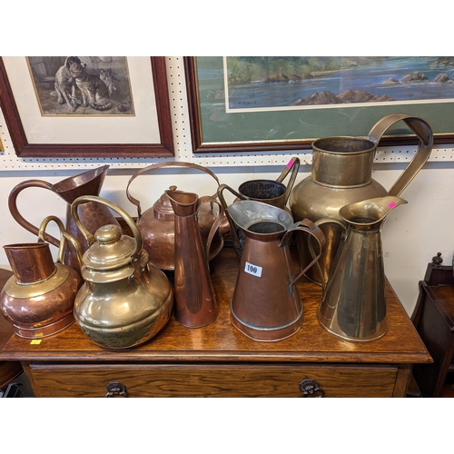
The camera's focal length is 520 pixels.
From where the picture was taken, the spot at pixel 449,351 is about 135.7 cm away.
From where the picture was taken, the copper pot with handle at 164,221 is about 121.7 cm away.
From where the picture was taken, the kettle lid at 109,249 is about 105.8 cm away.
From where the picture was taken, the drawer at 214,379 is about 115.9 cm away.
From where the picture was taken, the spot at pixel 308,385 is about 114.7 cm away.
